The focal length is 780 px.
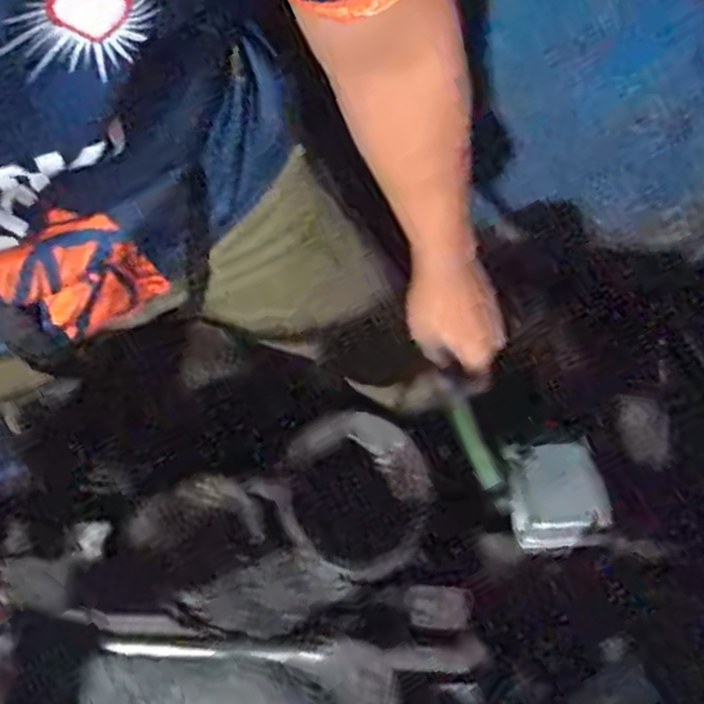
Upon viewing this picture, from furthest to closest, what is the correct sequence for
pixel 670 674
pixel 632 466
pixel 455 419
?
1. pixel 455 419
2. pixel 632 466
3. pixel 670 674

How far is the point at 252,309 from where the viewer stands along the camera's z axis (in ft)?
2.296

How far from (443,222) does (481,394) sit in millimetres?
149

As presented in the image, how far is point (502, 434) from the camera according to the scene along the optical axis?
64.4 centimetres

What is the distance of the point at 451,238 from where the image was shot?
598mm

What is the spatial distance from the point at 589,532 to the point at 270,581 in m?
0.249

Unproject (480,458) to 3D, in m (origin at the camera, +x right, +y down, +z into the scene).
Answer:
(0.106, 0.088, 0.653)

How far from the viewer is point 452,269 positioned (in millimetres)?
615

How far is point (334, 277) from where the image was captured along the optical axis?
68.0 cm

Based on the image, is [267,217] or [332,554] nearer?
[332,554]

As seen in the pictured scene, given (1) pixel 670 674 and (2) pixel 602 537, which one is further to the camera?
(2) pixel 602 537

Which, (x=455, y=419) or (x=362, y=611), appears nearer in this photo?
(x=362, y=611)

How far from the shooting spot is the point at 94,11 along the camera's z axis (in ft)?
0.844

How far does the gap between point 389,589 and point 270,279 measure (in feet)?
0.924

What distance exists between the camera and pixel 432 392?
0.666m

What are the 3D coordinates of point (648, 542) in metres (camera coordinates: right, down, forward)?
(0.219, 0.140, 0.586)

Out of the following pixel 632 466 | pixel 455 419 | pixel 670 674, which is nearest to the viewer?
pixel 670 674

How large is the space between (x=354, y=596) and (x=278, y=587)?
0.057 meters

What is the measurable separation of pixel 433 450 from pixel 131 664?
28.0 centimetres

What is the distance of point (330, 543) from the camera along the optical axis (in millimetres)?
599

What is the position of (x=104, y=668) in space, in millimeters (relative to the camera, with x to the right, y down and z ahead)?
(-179, 229, 572)

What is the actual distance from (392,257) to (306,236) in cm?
7.7

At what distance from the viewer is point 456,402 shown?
658mm
